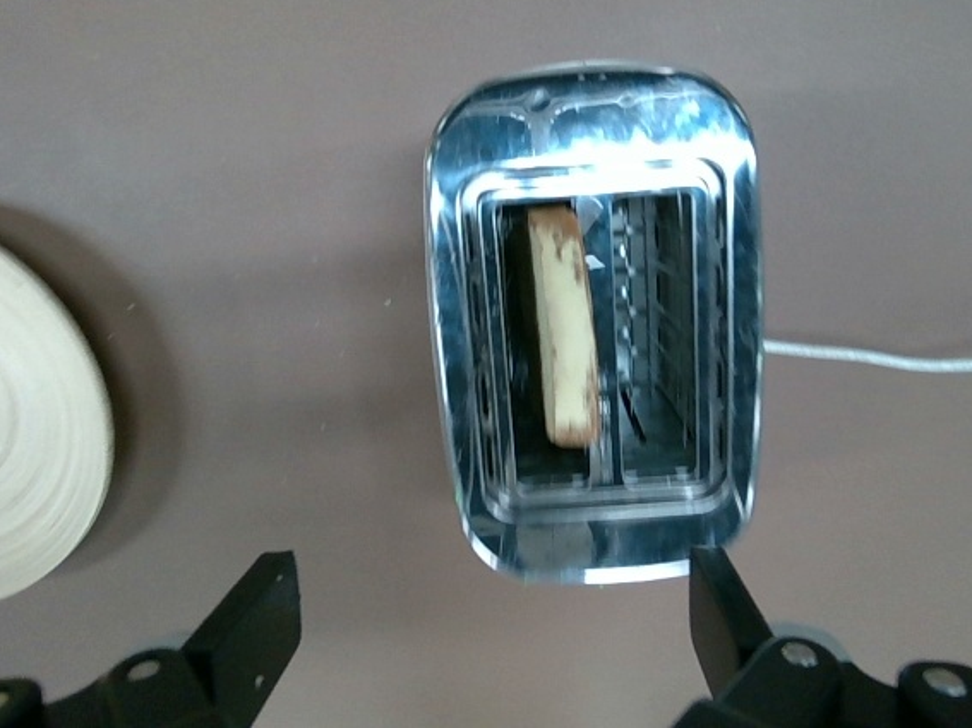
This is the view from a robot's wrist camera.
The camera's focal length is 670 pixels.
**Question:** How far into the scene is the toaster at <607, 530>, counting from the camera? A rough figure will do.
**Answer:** about 32 centimetres

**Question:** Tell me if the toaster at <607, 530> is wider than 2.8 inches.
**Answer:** yes

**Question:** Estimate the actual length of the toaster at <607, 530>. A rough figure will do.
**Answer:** about 25 centimetres

